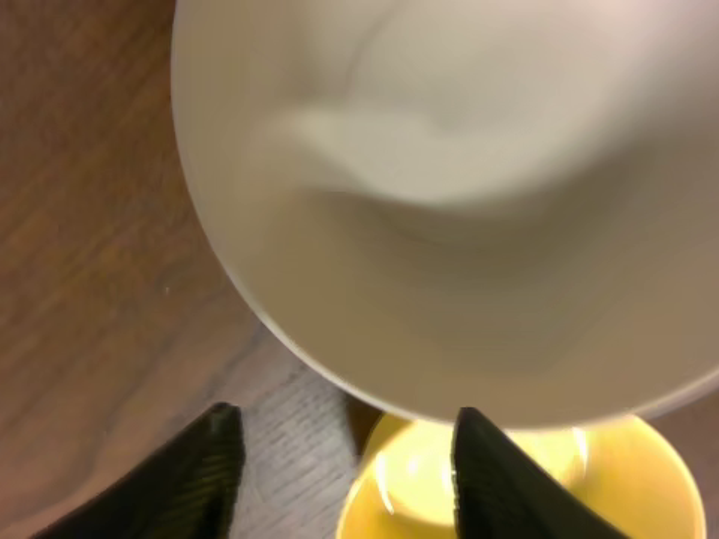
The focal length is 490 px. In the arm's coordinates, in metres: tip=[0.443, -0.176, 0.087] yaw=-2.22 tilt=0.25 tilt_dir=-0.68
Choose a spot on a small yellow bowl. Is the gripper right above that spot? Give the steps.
Small yellow bowl: pixel (637, 488)
Spot straight below the gripper: (340, 369)
Offset right in the picture ~ 0.115 m
Offset up in the picture ~ -0.067 m
Picture right, in the arm's axes = (cos(yaw), sin(yaw)) = (cos(-2.22), sin(-2.22)) = (-0.605, -0.797)
Picture up, in the arm's axes = (-sin(yaw), cos(yaw)) = (0.797, -0.605)
Move = offset right * picture right + offset up * picture up = 0.115 * (-0.605, -0.797) + (-0.067) * (0.797, -0.605) = (-0.123, -0.051) m
Goal = tip + move = (0.443, -0.176) + (-0.123, -0.051) = (0.320, -0.227) m
Distance to move = sqrt((-0.123)**2 + (-0.051)**2) = 0.133 m
Lined up (within 0.02 m)? 0.133 >= 0.02, so no
